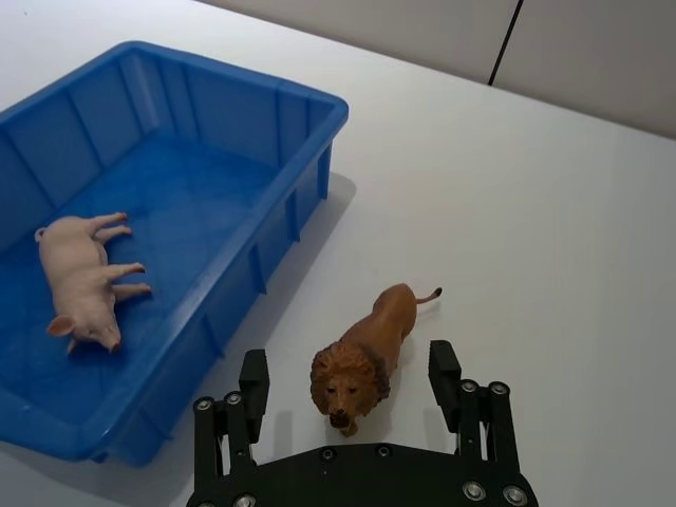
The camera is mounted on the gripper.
I want to know how far point (275,354) is from the camera.
Answer: 23.5 cm
In this image, is point (184,235) over 20 cm away from the camera?
Answer: yes
Point (50,128) or point (386,440), which one's closer?
Answer: point (386,440)
Depth comparison between point (381,151) and point (94,271): which is farther?
Answer: point (381,151)
How much distance separates the camera from point (68,243)?
Answer: 24.0 cm
From point (275,354), how far is point (381,151)?
Answer: 20.8 cm
